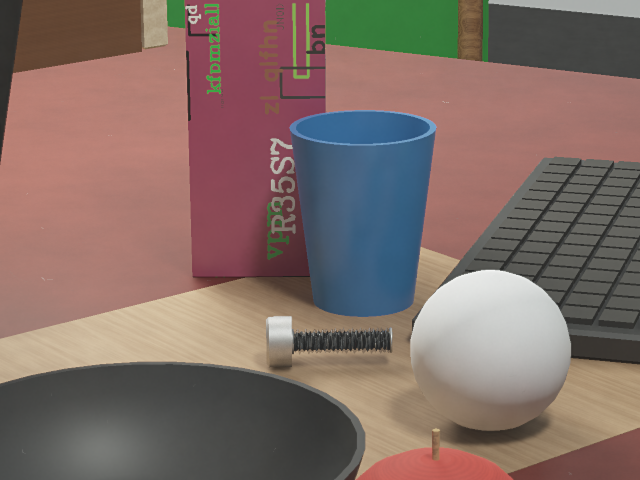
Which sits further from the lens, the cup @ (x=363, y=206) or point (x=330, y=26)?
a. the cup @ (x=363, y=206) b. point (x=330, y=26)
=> b
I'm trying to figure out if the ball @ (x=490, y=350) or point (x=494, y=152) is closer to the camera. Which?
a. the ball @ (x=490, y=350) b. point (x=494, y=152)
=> a
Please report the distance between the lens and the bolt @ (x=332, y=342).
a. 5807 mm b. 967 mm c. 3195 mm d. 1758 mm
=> b
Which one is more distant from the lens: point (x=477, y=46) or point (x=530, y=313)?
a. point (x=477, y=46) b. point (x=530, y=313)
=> a
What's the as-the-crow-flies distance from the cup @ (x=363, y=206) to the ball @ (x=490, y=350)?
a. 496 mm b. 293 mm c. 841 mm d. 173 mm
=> d
